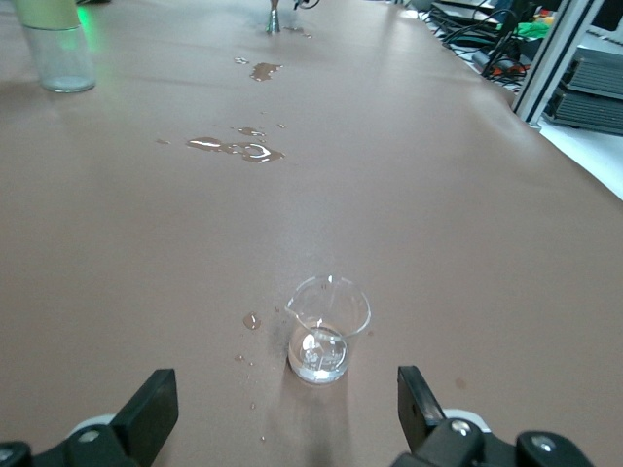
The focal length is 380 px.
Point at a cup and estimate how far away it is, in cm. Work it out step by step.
Location: (329, 306)
Edge pixels: (294, 314), (354, 343)
Apparent span = √((354 − 294)² + (343 − 314)²) = 67 px
Physical span ≈ 5.2 cm
Distance from the camera = focal length × physical span ÷ apparent span = 380 × 5.2 ÷ 67 = 29.5 cm
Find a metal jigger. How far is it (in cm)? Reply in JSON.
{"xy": [274, 19], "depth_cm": 97.8}
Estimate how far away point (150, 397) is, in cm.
12.5
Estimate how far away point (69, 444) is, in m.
0.100
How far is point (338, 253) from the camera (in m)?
0.363
